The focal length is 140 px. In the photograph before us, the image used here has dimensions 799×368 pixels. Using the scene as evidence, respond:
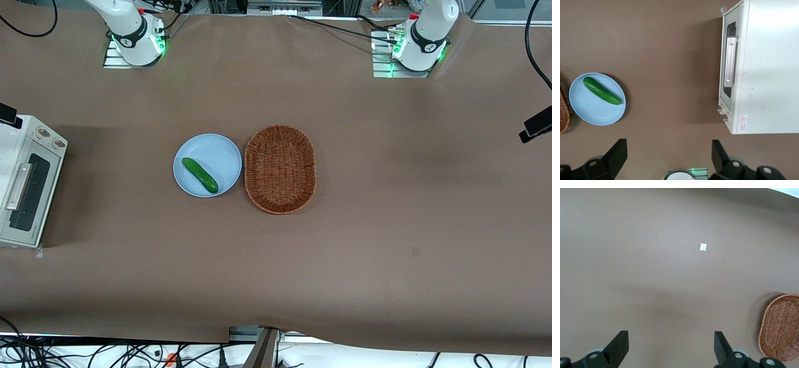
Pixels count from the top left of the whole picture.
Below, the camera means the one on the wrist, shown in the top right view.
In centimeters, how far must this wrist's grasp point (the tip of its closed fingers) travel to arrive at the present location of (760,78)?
32.1

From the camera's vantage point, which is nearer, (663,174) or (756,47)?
(756,47)

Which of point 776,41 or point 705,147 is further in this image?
point 705,147

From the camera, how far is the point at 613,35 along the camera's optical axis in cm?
53.1

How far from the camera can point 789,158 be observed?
27.62 inches

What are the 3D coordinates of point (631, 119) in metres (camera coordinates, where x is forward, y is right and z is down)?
(0.629, -0.216, 0.126)

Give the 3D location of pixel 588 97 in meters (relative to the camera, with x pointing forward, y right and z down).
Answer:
(0.588, -0.383, 0.031)

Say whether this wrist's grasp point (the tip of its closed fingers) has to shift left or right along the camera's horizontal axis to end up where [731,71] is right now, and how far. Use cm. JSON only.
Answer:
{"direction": "right", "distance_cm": 14.5}

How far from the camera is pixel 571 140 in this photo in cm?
65.2

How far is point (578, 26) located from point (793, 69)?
704mm

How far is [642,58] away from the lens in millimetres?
557

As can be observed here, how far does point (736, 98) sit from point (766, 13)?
0.213 m

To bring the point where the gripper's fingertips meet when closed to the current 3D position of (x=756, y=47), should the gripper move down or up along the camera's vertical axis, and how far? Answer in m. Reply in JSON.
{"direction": "up", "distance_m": 0.158}

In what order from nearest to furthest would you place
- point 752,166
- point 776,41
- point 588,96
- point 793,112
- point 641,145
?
point 776,41, point 793,112, point 588,96, point 641,145, point 752,166

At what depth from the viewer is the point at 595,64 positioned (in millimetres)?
558

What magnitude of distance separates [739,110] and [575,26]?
63.0 centimetres

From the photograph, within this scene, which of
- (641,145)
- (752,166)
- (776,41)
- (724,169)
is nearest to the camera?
(724,169)

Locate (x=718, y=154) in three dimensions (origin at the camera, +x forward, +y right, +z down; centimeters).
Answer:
(11.0, 2.9, 4.9)

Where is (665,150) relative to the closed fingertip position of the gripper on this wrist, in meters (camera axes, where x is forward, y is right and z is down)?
(0.522, -0.062, 0.229)

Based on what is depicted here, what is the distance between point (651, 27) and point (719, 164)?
0.525 m

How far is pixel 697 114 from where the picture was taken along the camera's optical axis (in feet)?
2.061

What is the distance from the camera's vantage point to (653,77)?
579 millimetres

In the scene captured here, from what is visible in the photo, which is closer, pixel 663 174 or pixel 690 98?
pixel 690 98

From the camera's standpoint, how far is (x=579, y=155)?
2.220 feet

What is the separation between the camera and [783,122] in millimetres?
413

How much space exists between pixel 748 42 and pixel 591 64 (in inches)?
21.85

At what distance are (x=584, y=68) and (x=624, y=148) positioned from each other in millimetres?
558
